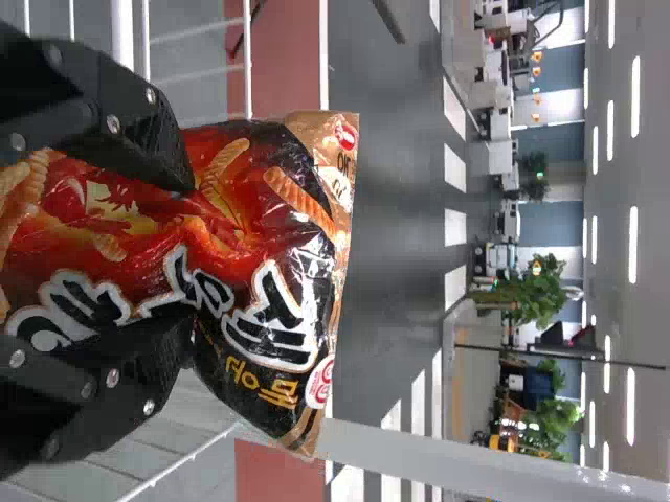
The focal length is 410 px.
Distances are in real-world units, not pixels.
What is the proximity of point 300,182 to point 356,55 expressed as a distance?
313.9cm

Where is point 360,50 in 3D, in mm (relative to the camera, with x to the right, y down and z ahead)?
(156, -1481, 3062)

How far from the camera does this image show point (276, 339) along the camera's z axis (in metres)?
0.162

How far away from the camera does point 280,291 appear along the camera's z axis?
15.8cm

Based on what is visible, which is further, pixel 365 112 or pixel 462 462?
pixel 365 112

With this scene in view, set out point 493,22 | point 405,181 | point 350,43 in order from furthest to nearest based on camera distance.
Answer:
point 493,22 > point 405,181 > point 350,43

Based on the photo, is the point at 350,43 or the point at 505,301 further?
the point at 505,301

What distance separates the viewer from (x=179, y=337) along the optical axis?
0.150 meters

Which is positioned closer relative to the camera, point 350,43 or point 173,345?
point 173,345

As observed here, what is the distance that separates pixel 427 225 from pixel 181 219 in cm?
465.3

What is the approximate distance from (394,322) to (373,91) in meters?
2.009

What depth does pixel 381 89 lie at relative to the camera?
11.264ft

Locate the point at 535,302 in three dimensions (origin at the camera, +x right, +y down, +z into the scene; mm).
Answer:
(3172, 882, 6658)

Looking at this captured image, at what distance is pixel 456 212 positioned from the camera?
6.023 metres

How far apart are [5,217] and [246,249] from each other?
0.307 ft

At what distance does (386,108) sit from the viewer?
353.6cm

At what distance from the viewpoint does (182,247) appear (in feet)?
0.513

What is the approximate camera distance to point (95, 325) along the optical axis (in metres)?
0.156

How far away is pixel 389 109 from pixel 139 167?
3.711 metres

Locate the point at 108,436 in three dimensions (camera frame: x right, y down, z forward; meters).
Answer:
(-0.065, 0.053, 0.115)

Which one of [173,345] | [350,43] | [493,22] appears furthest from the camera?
[493,22]

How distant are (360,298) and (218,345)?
9.816ft

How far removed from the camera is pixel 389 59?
3.610 m
